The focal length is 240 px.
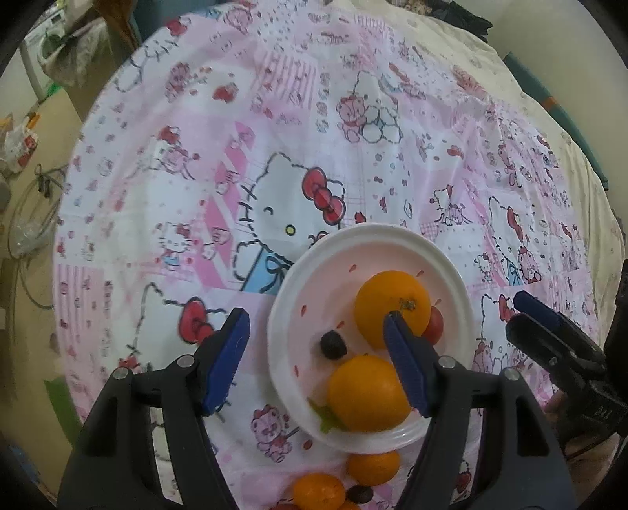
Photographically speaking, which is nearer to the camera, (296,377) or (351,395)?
(351,395)

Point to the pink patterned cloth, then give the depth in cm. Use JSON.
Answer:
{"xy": [275, 157], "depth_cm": 22.0}

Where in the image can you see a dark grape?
(359, 494)

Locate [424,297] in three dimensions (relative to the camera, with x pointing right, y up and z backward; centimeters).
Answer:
(8.1, -3.4, -16.5)

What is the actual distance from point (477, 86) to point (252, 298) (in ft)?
2.06

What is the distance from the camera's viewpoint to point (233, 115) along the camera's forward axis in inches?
8.38

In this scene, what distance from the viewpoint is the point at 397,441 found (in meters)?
0.15

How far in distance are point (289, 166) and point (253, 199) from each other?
5.1cm

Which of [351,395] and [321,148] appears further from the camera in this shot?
[321,148]

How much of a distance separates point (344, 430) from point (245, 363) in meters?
0.09

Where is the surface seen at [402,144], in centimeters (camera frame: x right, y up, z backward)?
(10.3, 12.8, -25.4)

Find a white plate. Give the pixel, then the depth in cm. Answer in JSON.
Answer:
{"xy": [298, 283], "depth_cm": 17.8}

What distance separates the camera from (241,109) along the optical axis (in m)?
0.22

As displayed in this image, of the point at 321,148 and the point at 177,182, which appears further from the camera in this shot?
the point at 321,148

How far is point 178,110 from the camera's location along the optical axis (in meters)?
0.19

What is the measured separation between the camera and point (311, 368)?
171 mm

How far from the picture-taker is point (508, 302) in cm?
22.9

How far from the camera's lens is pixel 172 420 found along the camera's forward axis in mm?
45

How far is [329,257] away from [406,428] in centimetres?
16.7

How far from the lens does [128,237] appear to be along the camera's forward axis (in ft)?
0.48
